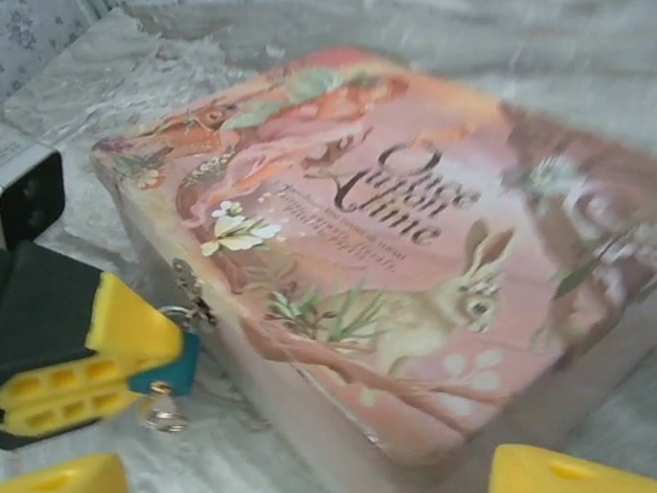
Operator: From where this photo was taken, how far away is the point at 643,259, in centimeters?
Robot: Depth: 19.6 cm.
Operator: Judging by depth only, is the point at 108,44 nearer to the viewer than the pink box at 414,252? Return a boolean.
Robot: False
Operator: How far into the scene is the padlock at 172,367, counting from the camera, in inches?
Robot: I'd estimate 8.2 in.
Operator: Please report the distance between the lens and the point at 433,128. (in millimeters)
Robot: Its depth is about 273 mm.
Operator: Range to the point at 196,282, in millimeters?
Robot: Looks like 218 mm.
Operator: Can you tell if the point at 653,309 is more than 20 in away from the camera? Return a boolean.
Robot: False
